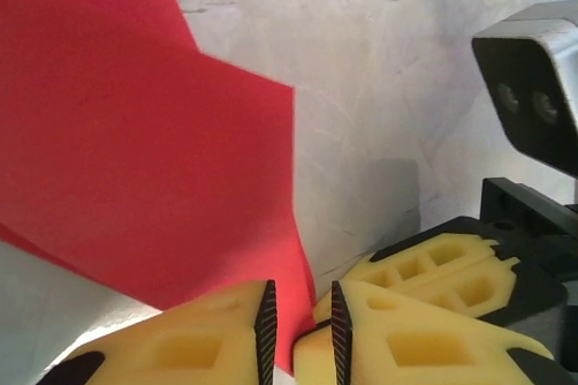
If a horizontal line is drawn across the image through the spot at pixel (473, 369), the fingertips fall above it.
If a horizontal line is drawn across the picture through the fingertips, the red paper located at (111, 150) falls above it.
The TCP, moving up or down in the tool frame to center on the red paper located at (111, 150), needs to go 1.2 inches up.
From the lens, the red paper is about 3.5 inches away.
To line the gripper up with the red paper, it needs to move 1.5 inches left.
